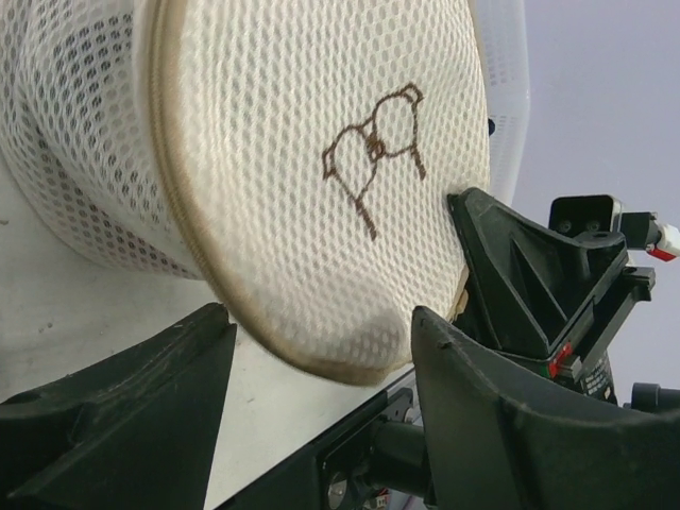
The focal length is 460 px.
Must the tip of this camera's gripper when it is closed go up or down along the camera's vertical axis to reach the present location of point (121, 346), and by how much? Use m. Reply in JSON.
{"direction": "down", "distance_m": 0.026}

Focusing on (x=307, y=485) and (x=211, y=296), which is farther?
(x=307, y=485)

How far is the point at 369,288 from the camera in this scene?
0.493 feet

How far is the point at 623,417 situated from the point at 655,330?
0.66 meters

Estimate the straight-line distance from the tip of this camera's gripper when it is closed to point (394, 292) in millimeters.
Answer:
29

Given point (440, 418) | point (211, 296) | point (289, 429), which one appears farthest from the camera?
point (289, 429)

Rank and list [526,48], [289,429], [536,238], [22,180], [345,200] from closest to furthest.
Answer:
[345,200], [22,180], [536,238], [289,429], [526,48]

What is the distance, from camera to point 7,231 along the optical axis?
0.18 metres

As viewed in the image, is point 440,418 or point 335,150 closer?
point 440,418

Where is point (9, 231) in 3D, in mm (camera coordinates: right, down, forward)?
(-131, -9, 179)

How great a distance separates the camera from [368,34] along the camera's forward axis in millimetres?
143

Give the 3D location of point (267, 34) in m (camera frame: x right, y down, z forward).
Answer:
(-0.018, -0.056, 0.116)

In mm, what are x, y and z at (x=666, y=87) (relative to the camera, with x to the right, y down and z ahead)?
(408, -209, 575)

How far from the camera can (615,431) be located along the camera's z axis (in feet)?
0.14

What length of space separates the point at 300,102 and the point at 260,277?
49 mm

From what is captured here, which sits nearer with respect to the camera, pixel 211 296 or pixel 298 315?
pixel 298 315

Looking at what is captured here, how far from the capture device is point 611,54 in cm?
60.4

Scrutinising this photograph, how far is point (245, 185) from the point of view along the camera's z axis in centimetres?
11.5

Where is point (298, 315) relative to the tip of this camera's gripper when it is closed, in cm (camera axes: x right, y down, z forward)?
(-0.5, -0.2, -2.2)

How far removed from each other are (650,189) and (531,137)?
16.5 centimetres

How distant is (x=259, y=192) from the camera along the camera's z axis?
119 mm

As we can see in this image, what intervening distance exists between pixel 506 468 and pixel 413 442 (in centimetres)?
38.5

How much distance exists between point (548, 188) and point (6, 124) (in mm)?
638

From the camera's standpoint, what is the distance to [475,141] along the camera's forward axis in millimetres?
200

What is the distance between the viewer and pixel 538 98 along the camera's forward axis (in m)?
0.65

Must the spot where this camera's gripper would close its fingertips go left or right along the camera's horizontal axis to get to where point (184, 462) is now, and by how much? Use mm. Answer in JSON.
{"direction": "left", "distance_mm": 28}

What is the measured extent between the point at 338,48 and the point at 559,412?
113mm
